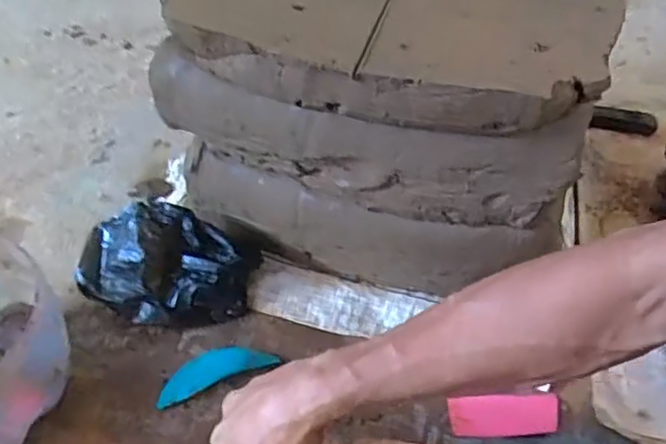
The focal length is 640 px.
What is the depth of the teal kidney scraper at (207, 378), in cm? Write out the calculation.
Edges: (156, 406), (279, 357)
True size ≈ 13.5 cm
Apparent size = √((279 − 156)² + (406 − 357)²) = 132 px
Distance from the camera = focal length × true size / apparent size = 640 × 13.5 / 132 = 65.5 cm
